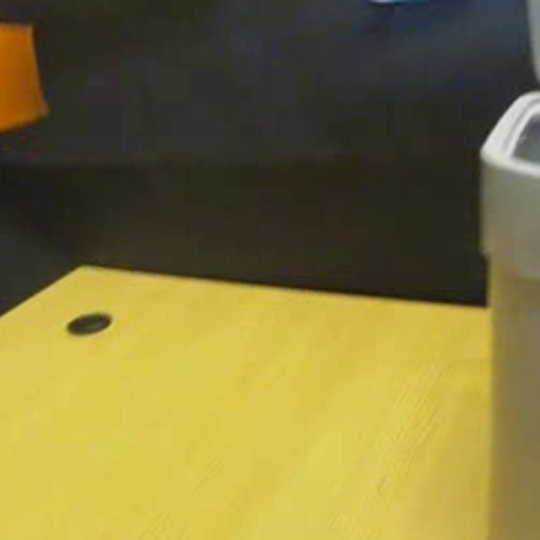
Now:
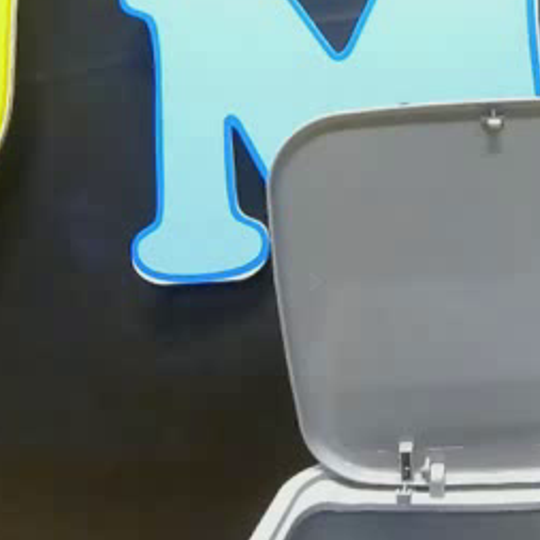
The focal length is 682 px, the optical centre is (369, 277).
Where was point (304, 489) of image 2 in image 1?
[530, 105]
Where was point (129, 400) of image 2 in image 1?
[340, 116]
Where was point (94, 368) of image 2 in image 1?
[311, 88]
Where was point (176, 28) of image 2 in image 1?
out of view
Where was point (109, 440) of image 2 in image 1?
[316, 156]
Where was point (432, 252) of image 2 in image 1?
out of view
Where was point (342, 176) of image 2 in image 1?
out of view
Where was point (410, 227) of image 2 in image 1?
out of view
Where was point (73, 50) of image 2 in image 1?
out of view
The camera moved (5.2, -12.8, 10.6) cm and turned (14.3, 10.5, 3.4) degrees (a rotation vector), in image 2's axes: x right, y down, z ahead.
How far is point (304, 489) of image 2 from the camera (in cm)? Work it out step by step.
Same point in image 1: (530, 105)
Lens distortion: too large to triangulate
Estimated depth ≈ 30.7 cm
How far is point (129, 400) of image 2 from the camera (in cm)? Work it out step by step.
Same point in image 1: (340, 116)
Lens distortion: too large to triangulate
Estimated depth ≈ 55.1 cm
